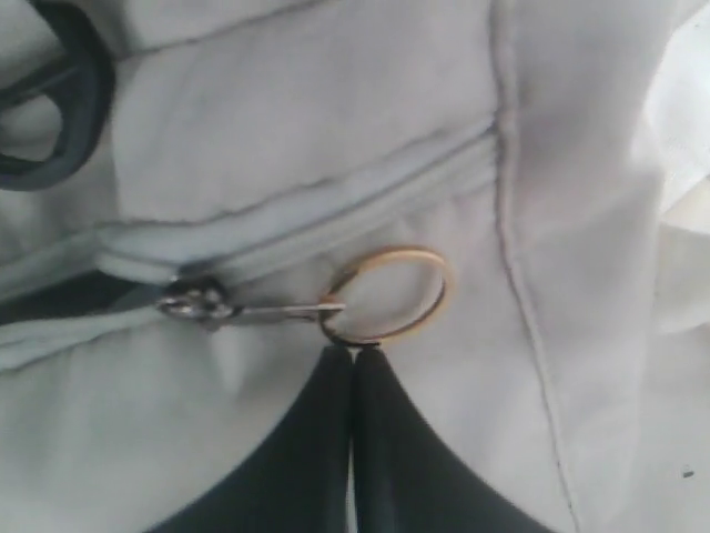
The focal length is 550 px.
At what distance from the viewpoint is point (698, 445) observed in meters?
0.16

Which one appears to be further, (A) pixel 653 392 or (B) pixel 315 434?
(A) pixel 653 392

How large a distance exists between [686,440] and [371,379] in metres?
0.11

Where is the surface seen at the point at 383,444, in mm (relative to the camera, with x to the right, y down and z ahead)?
(4, 29, 80)

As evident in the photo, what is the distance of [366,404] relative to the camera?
0.09 m

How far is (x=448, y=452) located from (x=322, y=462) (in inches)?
0.73

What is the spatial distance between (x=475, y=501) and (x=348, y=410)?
0.100ft

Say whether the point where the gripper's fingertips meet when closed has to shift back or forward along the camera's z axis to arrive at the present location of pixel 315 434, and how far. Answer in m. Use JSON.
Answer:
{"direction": "back", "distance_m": 0.039}

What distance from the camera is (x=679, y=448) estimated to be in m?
0.16

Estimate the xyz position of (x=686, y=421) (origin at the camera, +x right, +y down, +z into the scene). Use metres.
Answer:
(0.096, 0.051, 0.159)

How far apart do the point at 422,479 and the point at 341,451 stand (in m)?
0.02

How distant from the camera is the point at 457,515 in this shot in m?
0.06

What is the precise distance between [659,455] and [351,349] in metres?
0.10

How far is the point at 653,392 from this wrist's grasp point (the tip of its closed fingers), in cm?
9.6

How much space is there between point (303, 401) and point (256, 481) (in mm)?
23

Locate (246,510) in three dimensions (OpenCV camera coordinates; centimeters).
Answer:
(-1.2, 3.0, 6.2)

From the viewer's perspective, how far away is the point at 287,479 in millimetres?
70

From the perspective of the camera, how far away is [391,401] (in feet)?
0.30

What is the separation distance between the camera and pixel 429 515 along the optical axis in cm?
6.2

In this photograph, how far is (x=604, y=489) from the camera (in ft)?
0.51

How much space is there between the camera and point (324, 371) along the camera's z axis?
4.03 inches
